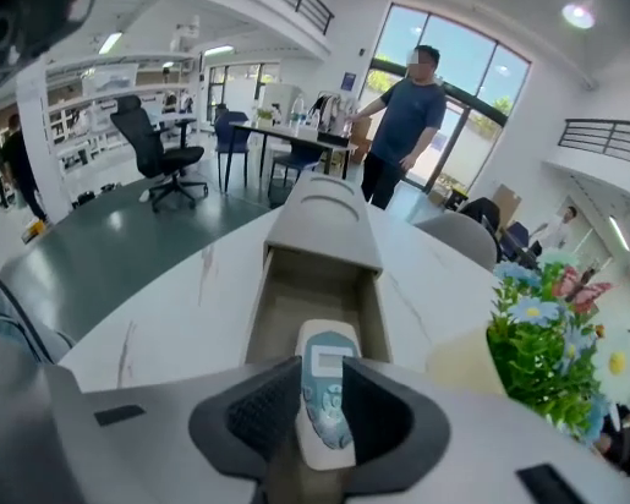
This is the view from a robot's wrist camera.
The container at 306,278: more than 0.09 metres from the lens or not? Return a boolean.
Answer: true
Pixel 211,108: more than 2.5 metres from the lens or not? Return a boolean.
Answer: true
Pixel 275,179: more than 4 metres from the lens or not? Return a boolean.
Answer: false
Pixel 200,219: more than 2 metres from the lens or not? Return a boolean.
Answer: false
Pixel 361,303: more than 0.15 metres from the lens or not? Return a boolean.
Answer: true
